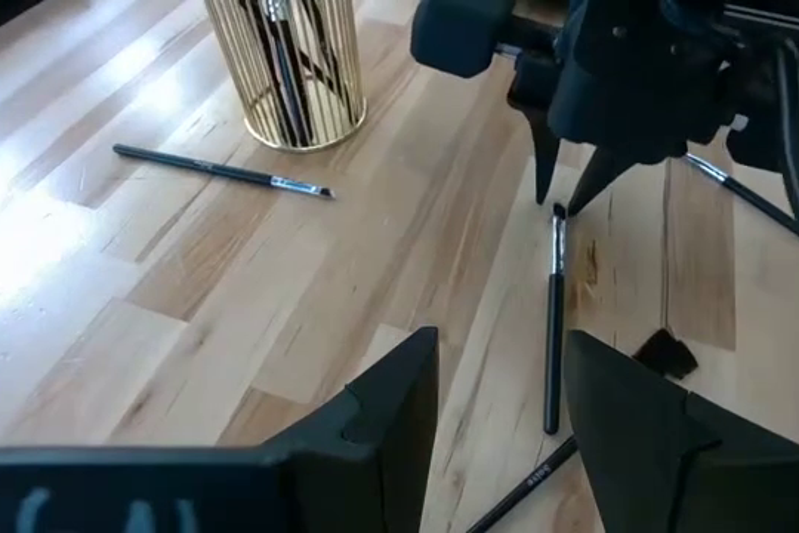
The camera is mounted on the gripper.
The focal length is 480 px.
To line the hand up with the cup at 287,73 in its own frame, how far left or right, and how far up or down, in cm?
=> It's 11.4 centimetres to the left and 6.8 centimetres up.
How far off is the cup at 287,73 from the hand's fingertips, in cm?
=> The gap is 24.1 centimetres.
